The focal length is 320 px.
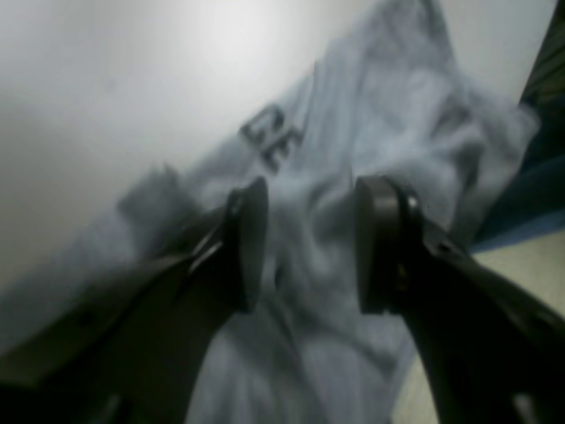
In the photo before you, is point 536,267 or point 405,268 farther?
point 536,267

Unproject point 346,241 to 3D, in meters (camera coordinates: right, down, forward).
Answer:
(0.040, 0.019, 0.197)

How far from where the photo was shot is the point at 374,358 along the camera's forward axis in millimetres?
194

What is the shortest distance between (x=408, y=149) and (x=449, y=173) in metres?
0.041

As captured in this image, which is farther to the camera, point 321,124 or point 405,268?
point 321,124

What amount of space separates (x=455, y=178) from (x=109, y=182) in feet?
0.756

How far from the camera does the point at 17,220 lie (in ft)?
0.563

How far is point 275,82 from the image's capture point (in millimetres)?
229

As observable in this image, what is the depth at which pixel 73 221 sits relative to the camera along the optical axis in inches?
6.97

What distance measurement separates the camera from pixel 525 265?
123.8 cm

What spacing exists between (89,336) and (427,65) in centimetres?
29.2

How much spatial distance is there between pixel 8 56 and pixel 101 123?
5.9 centimetres

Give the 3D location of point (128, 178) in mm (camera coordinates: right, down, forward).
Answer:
(-85, -19, 189)

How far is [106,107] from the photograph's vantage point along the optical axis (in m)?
0.197

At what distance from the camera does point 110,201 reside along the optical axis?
184 millimetres

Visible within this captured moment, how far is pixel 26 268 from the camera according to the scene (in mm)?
167

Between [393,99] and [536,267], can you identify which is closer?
[393,99]

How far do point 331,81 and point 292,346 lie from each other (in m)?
0.183

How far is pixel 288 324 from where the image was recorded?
0.186 m

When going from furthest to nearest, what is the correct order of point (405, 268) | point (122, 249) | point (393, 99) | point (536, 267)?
point (536, 267) > point (393, 99) > point (122, 249) > point (405, 268)

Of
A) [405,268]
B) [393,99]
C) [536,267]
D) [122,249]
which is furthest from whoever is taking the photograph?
[536,267]

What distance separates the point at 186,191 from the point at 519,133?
0.295 meters

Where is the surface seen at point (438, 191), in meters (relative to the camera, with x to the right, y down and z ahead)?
(0.113, -0.015, 0.221)
